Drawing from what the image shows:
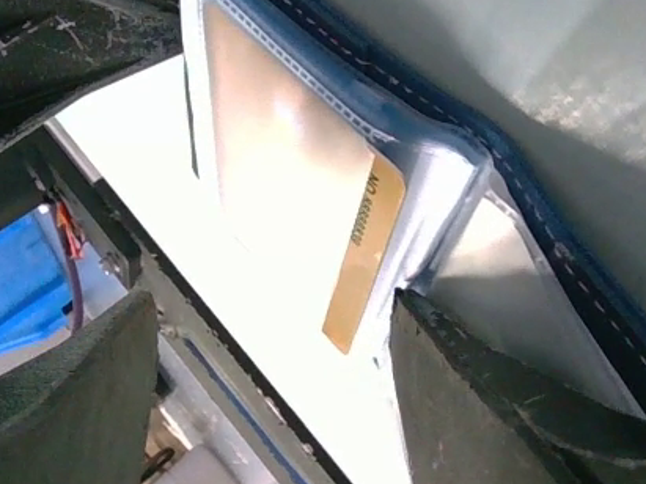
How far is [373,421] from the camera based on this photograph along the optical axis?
23.9 centimetres

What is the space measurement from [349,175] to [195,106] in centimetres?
5.5

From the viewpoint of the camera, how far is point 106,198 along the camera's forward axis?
0.358 m

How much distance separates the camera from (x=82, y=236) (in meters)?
0.425

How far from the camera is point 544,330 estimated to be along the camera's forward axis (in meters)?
0.120

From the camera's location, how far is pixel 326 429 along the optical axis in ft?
0.975

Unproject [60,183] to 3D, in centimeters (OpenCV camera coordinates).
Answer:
(-14.9, -3.3, 37.3)

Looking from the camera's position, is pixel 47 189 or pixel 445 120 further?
pixel 47 189

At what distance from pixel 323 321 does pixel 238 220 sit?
3.5cm

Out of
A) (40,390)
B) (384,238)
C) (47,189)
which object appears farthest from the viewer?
(47,189)

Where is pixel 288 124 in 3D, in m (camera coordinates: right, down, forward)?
(-0.007, -0.023, 0.132)

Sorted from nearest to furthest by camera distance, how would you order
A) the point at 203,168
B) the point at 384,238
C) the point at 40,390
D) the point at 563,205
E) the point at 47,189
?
1. the point at 40,390
2. the point at 563,205
3. the point at 384,238
4. the point at 203,168
5. the point at 47,189

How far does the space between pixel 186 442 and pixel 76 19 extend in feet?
2.276

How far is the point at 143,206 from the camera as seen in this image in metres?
0.306

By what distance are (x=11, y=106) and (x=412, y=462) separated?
0.378 feet

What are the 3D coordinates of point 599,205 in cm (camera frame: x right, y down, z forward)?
(4.0, -0.5, 10.1)

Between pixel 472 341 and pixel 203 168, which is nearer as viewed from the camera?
pixel 472 341

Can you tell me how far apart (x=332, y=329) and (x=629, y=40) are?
0.355 feet

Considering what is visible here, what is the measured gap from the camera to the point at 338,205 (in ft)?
0.444

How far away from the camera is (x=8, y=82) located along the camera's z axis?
0.471 feet

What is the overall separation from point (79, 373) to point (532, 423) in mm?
59

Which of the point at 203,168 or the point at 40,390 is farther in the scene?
the point at 203,168

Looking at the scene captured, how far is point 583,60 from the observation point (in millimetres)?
87
